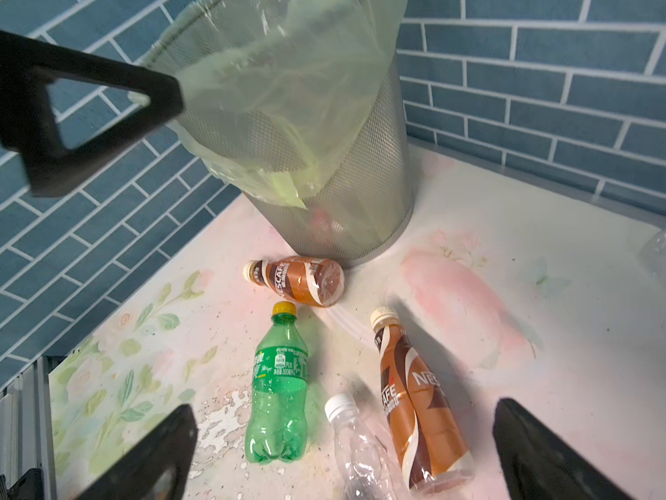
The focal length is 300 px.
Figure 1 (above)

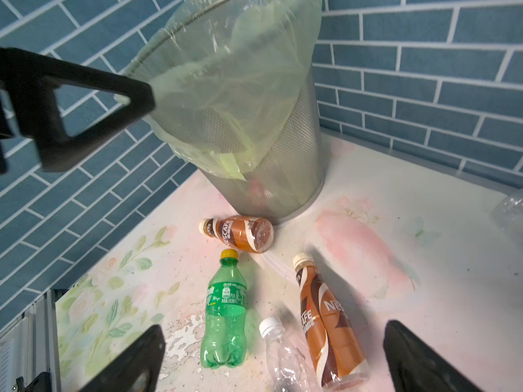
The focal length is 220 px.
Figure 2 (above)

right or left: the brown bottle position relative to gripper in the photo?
right

